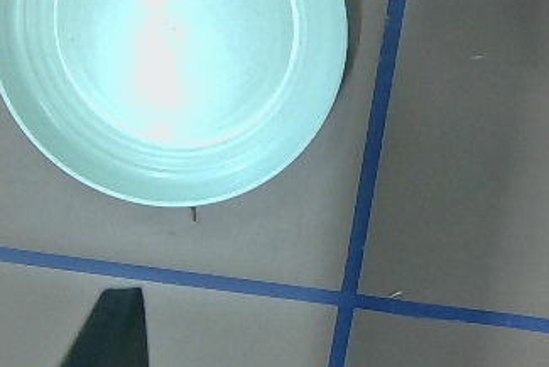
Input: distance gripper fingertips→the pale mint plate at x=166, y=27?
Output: about 314 millimetres
